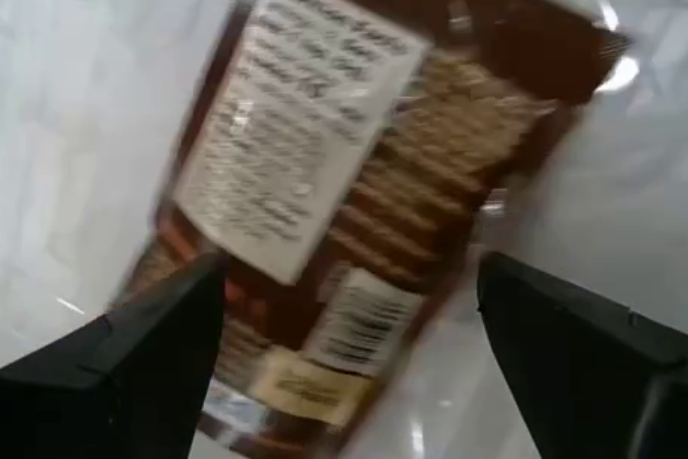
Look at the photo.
| the brown printed packet seen at 346,187 forward distance from tips along the gripper's axis | 1.3 centimeters |
| wrist-cam end effector alignment to the brown printed packet seen at 346,187 | 0.2 centimeters to the left / 1.5 centimeters up |
